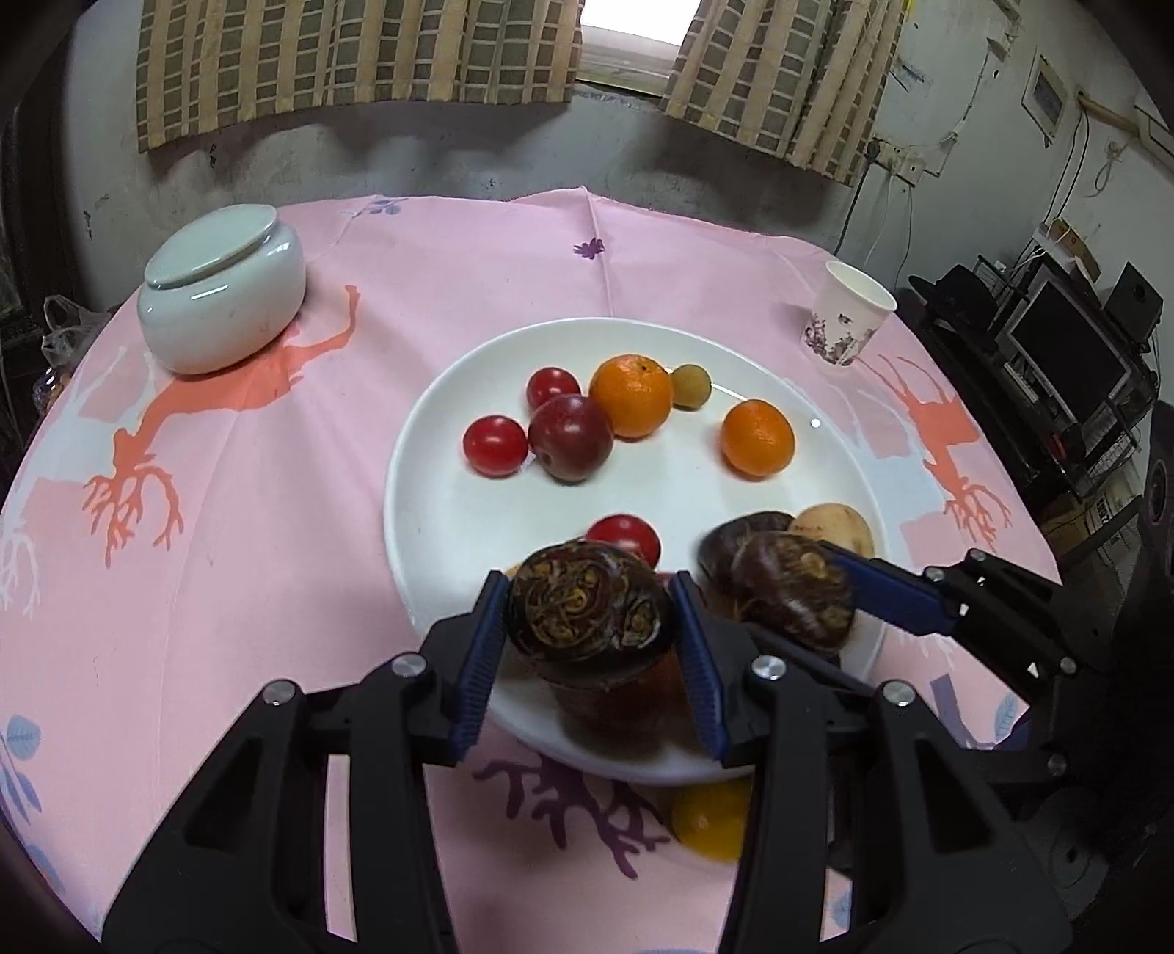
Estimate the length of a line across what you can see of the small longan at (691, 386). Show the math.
Actual size: about 3.0 cm
Opposite edges: (689, 363), (694, 411)
Size in pixels = sqrt((694 - 689)^2 + (411 - 363)^2) = 48 px
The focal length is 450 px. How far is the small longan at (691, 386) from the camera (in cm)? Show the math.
Depth = focal length * actual size / size in pixels = 450 * 3.0 / 48 = 28.1 cm
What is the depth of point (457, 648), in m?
0.085
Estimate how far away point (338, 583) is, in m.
0.170
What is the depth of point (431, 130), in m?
0.653
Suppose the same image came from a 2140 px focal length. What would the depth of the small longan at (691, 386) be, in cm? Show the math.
Depth = focal length * actual size / size in pixels = 2140 * 3.0 / 48 = 133.8 cm
